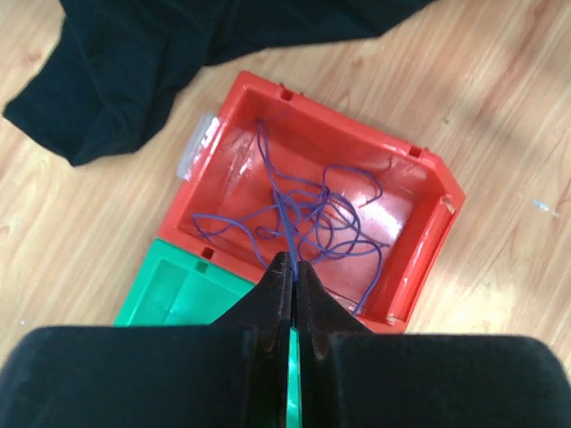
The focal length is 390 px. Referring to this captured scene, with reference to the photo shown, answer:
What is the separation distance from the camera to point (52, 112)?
32.1 cm

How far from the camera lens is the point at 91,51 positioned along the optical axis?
258 millimetres

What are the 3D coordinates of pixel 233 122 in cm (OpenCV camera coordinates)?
(-3.4, -5.9, 25.3)

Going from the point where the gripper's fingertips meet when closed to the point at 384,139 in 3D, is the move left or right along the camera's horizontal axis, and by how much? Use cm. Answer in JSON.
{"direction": "right", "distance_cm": 5.8}

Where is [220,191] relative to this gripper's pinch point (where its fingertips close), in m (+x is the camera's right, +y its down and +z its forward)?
(-0.053, -0.037, 0.149)

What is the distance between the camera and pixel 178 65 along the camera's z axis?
0.282 m

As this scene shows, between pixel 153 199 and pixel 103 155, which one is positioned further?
pixel 153 199

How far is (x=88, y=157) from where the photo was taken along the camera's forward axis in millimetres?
300

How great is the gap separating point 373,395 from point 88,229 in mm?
340

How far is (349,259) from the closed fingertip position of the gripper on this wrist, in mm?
170

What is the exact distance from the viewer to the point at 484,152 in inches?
12.38

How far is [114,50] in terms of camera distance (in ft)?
0.856

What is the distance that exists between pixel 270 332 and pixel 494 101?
32.2cm

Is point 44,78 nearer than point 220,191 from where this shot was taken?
No

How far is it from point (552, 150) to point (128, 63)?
337 millimetres

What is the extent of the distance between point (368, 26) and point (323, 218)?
0.524 feet

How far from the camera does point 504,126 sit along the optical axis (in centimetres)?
31.5

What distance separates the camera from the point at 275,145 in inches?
12.62

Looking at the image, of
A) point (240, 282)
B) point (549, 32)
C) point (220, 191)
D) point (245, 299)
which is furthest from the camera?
point (549, 32)

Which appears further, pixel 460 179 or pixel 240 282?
pixel 460 179

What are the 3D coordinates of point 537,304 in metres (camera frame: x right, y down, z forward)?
(0.205, 0.074, 0.304)

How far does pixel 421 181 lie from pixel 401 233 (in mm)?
57

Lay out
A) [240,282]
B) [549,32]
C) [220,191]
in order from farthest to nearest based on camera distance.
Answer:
[549,32] > [220,191] > [240,282]

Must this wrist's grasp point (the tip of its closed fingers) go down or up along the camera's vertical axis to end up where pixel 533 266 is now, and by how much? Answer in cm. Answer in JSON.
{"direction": "down", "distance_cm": 2.3}

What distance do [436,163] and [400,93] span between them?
0.107 metres

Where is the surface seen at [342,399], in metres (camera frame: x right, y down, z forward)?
(0.005, 0.015, 0.032)

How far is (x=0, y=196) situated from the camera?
33.0 cm
